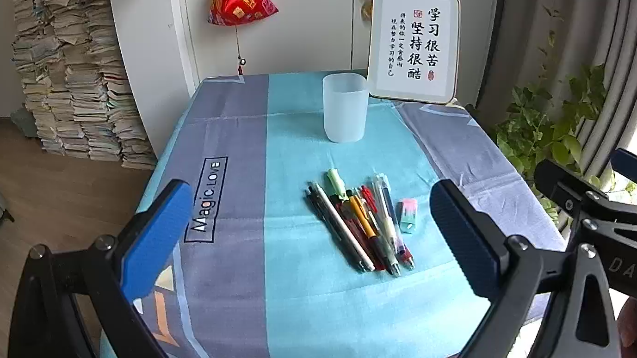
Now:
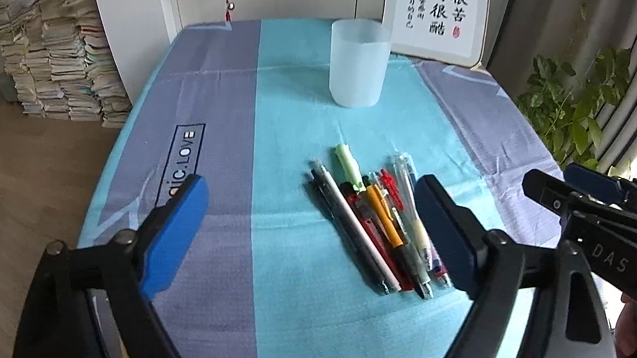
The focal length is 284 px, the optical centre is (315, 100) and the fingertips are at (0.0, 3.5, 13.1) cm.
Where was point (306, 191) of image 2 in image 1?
[305, 202]
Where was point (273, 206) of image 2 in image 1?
[280, 213]
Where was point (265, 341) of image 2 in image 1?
[273, 306]
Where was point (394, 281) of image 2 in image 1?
[369, 262]
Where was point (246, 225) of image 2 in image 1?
[260, 225]
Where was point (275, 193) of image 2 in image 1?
[282, 204]
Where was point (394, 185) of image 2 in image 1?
[371, 196]
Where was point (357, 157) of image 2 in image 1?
[344, 178]
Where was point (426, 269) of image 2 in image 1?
[393, 253]
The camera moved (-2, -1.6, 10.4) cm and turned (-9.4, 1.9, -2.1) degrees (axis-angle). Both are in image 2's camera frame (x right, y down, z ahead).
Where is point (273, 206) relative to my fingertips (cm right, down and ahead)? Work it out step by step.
Match in image 1: (280, 213)
Lens distortion: small
Without the rotation = (280, 213) rotated by (9.4, -1.9, 2.1) degrees = (269, 161)
Parallax in y = 161 - 206 = -45 px
Pixels from centre = 161 - 100 = 61 px
Depth = (focal length * move down - pixels from centre * move ahead) / parallax = (284 * (-1.6) - 61 * 10.4) / (-45) = (-454.4 - 634.4) / (-45) = -1088.8 / (-45) = 24.2 cm
Right of the camera: about -3.8 cm
Down from the camera: about 9.6 cm
From the fingertips = (right, down, depth) - fingertips = (-3.8, 9.6, 24.2) - (0.0, 3.5, 13.1) = (-3.8, 6.1, 11.1) cm
Between the fingers? no
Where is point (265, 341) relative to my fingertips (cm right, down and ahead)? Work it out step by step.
Match in image 1: (273, 306)
Lens distortion: too large to triangulate
Depth by eye: about 15.1 cm
Right of the camera: about -3.7 cm
Down from the camera: about 17.8 cm
From the fingertips = (right, down, depth) - fingertips = (-3.7, 17.8, 15.1) - (0.0, 3.5, 13.1) = (-3.7, 14.3, 2.0) cm
Between the fingers? no
